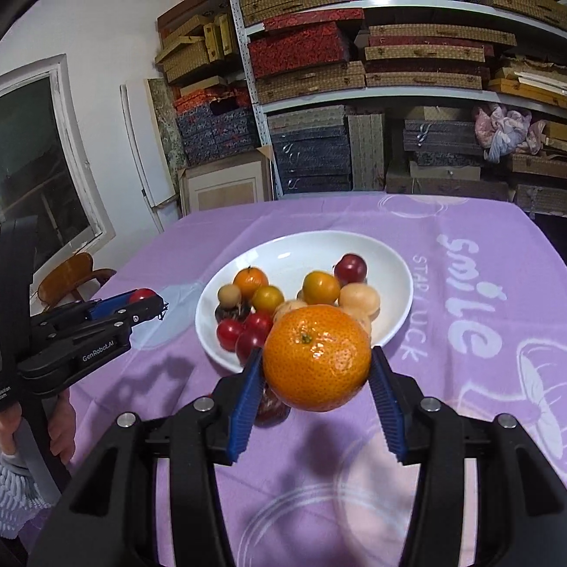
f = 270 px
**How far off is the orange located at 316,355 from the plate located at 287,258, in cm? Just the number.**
30.6

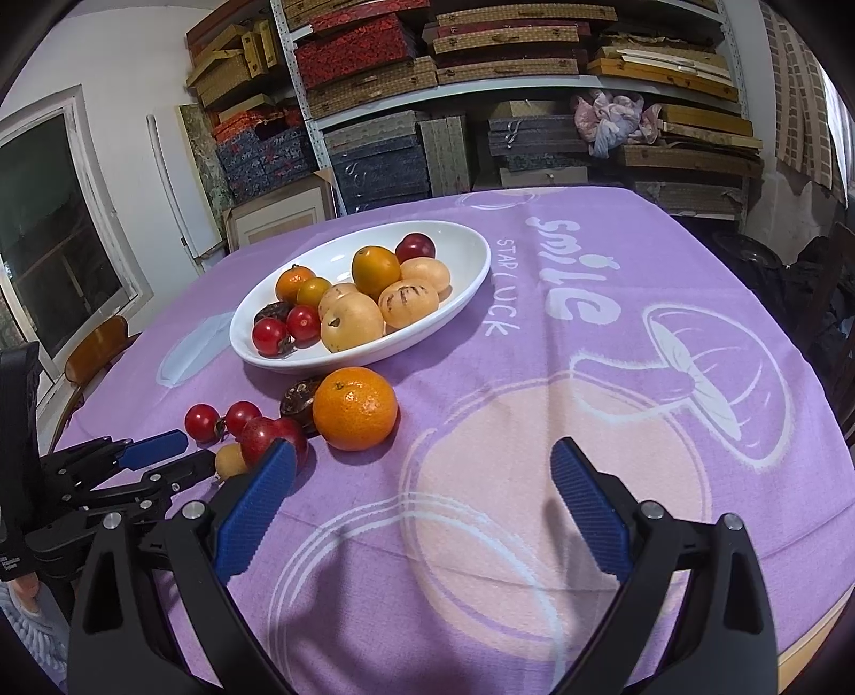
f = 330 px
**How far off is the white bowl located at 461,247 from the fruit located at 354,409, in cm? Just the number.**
21.2

